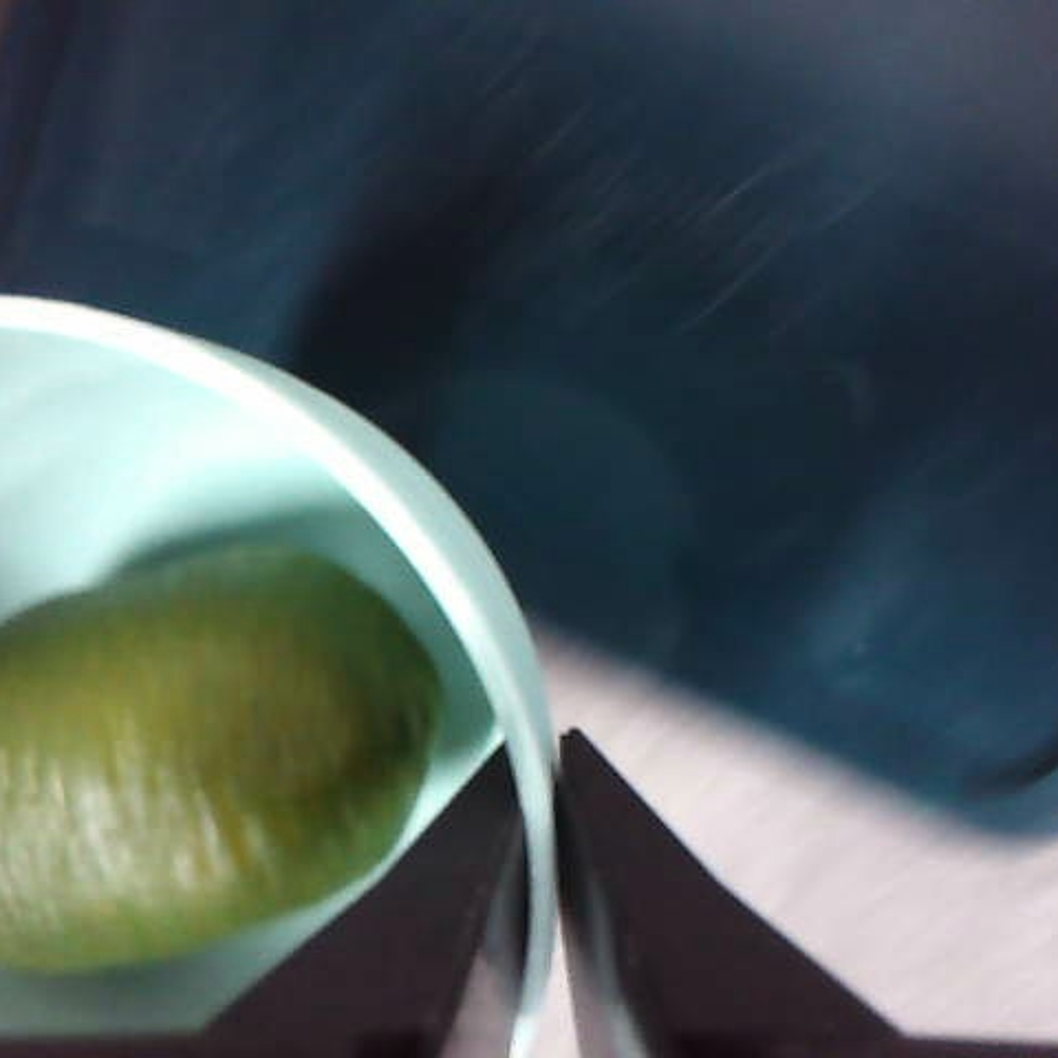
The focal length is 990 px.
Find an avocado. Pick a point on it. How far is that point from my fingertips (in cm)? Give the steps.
Where the fingertips would meet: pixel (547, 764), depth ~ 12.3 cm
Avocado: pixel (159, 757), depth ~ 11.0 cm
Ahead = object depth - fingertip depth = 11.0 - 12.3 = -1.3 cm
Right of the fingertips ~ -4.3 cm
Down from the fingertips ~ -0.4 cm
Total distance = sqrt(ahead**2 + right**2 + down**2) = sqrt((-1.3)**2 + (-4.3)**2 + (-0.4)**2) = 4.5 cm
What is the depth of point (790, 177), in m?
0.18
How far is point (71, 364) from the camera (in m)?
0.13
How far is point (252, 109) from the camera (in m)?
0.20
